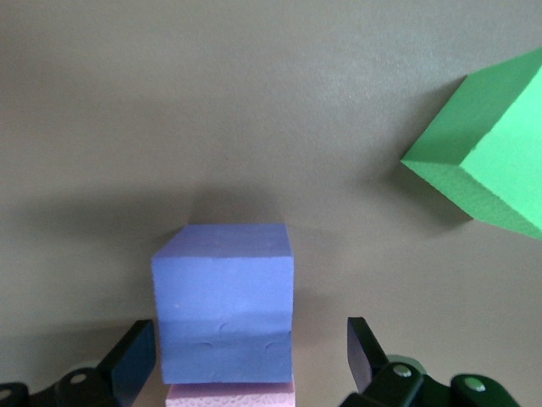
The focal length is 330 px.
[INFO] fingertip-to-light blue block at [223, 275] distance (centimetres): 5
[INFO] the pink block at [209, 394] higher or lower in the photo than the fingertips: lower
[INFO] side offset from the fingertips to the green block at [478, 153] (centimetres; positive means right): +9
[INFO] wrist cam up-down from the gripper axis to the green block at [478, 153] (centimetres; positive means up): +8
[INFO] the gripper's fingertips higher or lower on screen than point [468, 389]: higher
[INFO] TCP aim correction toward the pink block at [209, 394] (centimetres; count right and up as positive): (-2, -2)
